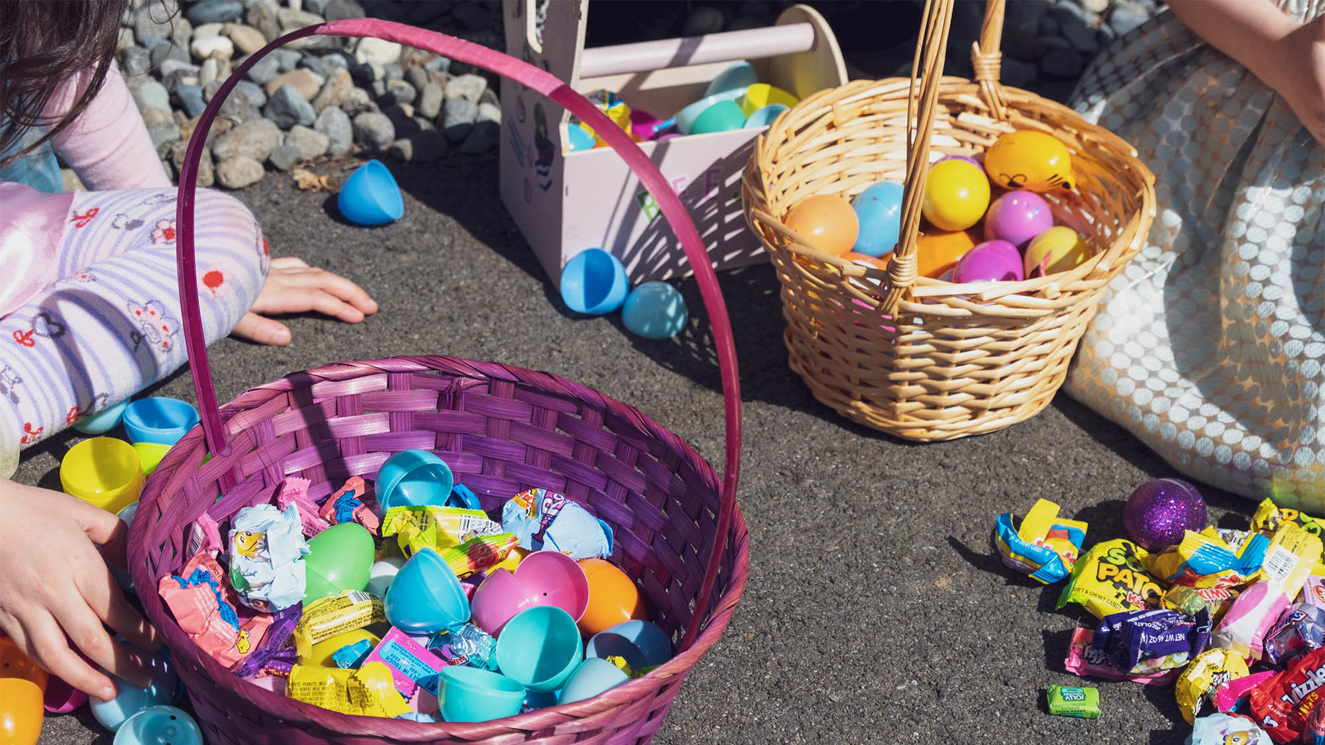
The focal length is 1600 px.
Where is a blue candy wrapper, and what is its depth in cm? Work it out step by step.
Pixel: (267, 557)
Opposite edges: (265, 505), (270, 611)
Apparent size = √((270 - 265)² + (611 - 505)²) = 106 px
True size ≈ 5.3 cm
Distance = focal length · true size / apparent size = 1600 · 5.3 / 106 = 80.0 cm
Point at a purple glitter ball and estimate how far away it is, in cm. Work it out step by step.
Pixel: (1163, 513)
Opposite edges: (1126, 528), (1202, 498)
Apparent size = √((1202 - 1126)² + (528 - 498)²) = 82 px
True size ≈ 4.6 cm
Distance = focal length · true size / apparent size = 1600 · 4.6 / 82 = 89.8 cm
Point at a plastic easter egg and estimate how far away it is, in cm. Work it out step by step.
Pixel: (1029, 162)
Opposite edges: (984, 155), (1070, 167)
Apparent size = √((1070 - 984)² + (167 - 155)²) = 87 px
True size ≈ 5.7 cm
Distance = focal length · true size / apparent size = 1600 · 5.7 / 87 = 104.8 cm
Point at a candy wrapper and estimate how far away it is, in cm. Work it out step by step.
Pixel: (1208, 561)
Opposite edges: (1145, 566), (1264, 555)
Apparent size = √((1264 - 1145)² + (566 - 555)²) = 120 px
True size ≈ 6.6 cm
Distance = focal length · true size / apparent size = 1600 · 6.6 / 120 = 88.0 cm
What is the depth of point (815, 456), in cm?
100.6
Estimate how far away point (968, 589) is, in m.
0.92
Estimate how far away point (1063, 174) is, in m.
1.04
